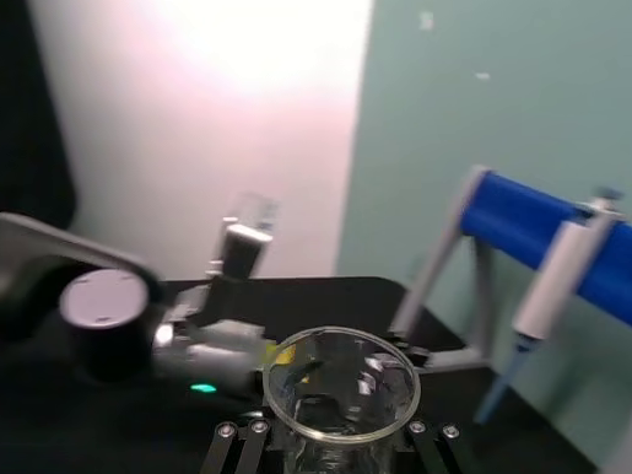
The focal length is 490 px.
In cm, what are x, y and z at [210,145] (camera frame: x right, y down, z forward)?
(-21.9, -19.0, 100.0)

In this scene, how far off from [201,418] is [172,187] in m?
0.62

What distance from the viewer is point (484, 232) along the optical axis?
517 millimetres

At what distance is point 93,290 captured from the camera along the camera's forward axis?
358 millimetres

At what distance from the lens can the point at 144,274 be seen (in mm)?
391

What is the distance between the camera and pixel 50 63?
2.853 ft

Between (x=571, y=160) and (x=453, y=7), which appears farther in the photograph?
(x=453, y=7)

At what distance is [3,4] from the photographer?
747 millimetres

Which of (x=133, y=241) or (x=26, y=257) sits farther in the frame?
(x=133, y=241)

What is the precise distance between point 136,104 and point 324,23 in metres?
0.41

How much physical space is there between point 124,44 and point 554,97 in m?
0.74

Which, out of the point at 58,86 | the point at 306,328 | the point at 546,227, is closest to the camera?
the point at 546,227

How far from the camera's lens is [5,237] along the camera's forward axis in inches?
14.17

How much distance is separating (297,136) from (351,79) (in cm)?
16.7

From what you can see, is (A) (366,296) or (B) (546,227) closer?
(B) (546,227)

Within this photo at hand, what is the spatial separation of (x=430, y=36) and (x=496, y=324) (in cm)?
47.6

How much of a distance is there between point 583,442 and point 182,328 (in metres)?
0.45

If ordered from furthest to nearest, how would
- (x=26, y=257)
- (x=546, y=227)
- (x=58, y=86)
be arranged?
1. (x=58, y=86)
2. (x=546, y=227)
3. (x=26, y=257)

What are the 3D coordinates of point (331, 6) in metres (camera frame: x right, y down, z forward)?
(0.032, -0.460, 0.960)

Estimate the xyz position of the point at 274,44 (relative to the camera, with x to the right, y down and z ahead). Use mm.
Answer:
(-83, -383, 959)

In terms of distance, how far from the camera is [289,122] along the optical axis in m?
1.02

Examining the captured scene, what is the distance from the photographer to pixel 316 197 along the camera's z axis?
3.633ft

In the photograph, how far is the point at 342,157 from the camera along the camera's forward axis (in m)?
1.09
